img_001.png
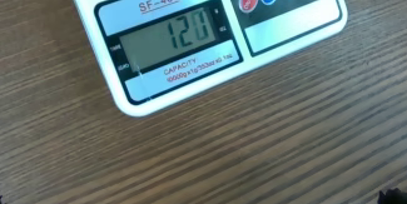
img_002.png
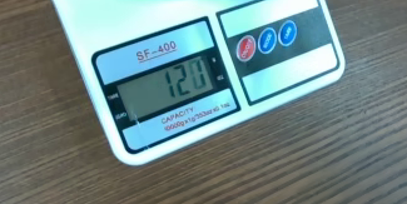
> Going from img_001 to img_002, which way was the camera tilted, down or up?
up
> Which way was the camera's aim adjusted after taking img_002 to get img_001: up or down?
down
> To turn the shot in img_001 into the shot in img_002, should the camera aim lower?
no
